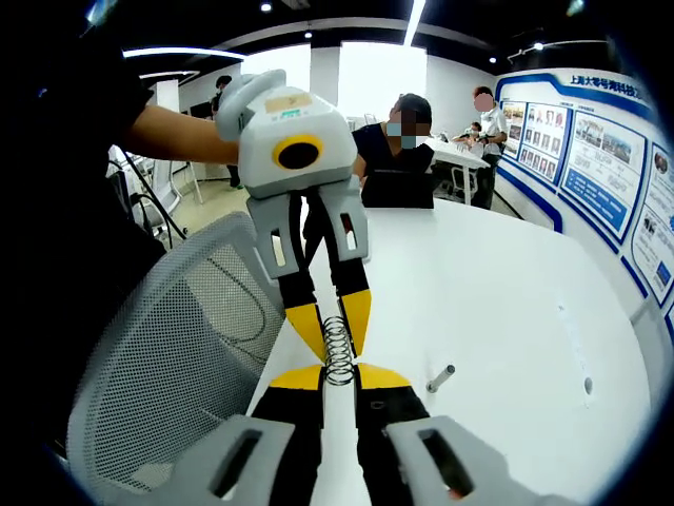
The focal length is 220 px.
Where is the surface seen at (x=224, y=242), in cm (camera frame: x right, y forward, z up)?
(-15.4, 26.8, 2.4)

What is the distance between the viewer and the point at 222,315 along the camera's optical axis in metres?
0.269

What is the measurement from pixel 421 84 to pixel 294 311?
472.3 cm

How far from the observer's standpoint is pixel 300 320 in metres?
0.142

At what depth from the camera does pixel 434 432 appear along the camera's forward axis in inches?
1.83

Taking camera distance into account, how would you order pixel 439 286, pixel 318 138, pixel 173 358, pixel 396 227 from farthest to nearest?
pixel 396 227 > pixel 439 286 > pixel 173 358 > pixel 318 138

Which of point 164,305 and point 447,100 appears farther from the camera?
point 447,100

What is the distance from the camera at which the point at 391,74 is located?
3043 mm

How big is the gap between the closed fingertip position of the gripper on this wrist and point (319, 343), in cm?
2.4

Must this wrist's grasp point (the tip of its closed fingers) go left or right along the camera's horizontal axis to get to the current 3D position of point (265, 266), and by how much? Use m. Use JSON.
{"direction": "left", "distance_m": 0.055}

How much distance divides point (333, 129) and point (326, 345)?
13.1 centimetres

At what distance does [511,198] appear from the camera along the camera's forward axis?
2.714m

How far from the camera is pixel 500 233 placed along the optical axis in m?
0.559

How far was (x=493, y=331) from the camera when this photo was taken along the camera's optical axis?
0.976ft

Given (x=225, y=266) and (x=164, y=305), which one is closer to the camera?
(x=164, y=305)

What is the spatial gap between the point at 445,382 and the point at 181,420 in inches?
13.74

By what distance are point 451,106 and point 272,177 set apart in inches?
186.05

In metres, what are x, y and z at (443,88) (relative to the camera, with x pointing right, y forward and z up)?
(1.971, 2.948, 3.303)

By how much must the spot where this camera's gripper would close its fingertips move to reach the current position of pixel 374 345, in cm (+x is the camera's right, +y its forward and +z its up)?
(4.2, 16.4, -5.4)

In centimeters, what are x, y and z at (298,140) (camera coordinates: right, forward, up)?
(-2.2, 10.2, 6.2)

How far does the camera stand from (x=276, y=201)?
15.0cm

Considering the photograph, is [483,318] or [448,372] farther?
[483,318]

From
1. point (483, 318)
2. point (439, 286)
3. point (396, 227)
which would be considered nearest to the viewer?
point (483, 318)

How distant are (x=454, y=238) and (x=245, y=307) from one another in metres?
0.495

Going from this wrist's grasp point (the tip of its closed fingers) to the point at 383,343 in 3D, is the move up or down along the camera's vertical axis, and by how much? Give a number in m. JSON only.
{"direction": "down", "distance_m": 0.053}

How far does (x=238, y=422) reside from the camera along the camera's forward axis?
0.161 ft

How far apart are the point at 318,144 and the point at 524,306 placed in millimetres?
477
